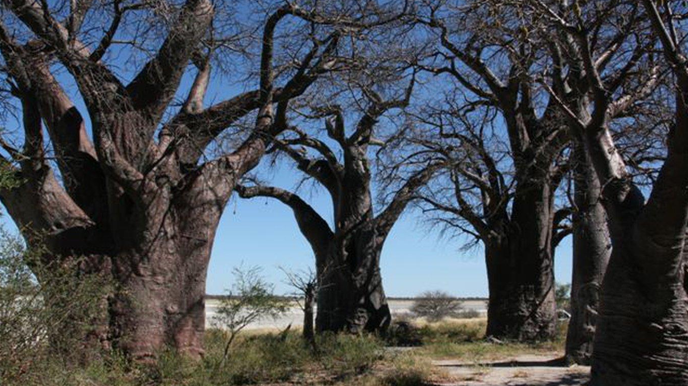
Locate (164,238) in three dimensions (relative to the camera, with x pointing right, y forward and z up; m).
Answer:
(-2.99, 11.32, -0.76)

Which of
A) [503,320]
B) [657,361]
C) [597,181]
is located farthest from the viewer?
[503,320]

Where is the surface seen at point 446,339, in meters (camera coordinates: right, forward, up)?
(2.91, 19.34, -4.17)

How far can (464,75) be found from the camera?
633 inches

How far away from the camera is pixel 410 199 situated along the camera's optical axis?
19.1m

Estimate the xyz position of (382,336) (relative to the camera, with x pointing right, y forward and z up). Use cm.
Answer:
(111, 1950, -411)

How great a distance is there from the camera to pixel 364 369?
11213 millimetres

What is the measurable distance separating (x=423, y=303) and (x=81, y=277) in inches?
1389

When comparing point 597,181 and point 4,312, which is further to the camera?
point 597,181

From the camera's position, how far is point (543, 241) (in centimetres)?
1834

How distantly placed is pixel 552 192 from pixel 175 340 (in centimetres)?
1102

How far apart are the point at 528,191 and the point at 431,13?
6.67m

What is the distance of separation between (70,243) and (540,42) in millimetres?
7903

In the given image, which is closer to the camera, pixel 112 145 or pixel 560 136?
pixel 112 145

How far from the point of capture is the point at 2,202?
1129cm

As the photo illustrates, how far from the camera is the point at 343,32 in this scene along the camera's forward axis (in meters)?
12.1

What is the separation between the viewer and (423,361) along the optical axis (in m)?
12.0

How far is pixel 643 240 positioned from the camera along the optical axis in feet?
24.5

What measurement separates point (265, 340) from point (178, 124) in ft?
17.2

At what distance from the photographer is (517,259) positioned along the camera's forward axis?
1847cm

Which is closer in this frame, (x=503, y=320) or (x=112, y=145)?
(x=112, y=145)

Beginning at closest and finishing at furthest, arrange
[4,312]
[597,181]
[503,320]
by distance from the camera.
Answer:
1. [4,312]
2. [597,181]
3. [503,320]

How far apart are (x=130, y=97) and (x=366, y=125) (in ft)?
30.5
